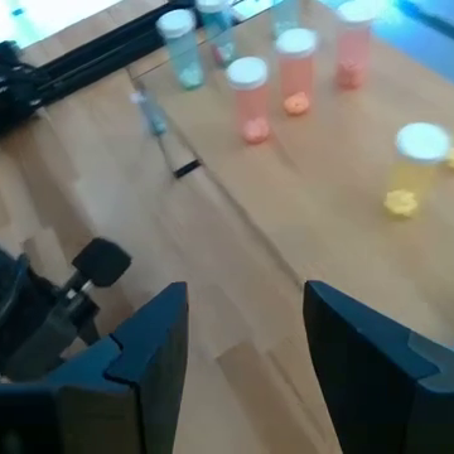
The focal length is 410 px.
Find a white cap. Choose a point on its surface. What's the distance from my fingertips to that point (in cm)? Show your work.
Where the fingertips would meet: at (253, 296), depth: about 10.9 cm
White cap: at (423, 138), depth: about 21.8 cm
Ahead = object depth - fingertip depth = 21.8 - 10.9 = 10.9 cm
Right of the fingertips: about 10.2 cm
Down from the fingertips: about -6.6 cm
Straight-line distance = sqrt(ahead^2 + right^2 + down^2) = sqrt(10.9^2 + 10.2^2 + (-6.6)^2) = 16.3 cm
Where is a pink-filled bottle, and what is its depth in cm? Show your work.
Position in the image: (296, 43)
Edge pixels: (296, 28), (296, 114)
Size in pixels = 114 - 28 = 86 px
Actual size: about 6.3 cm
Distance = focal length * actual size / size in pixels = 410 * 6.3 / 86 = 30.0 cm
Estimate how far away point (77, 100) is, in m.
0.624
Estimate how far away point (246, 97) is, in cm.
27.9
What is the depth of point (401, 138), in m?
0.221
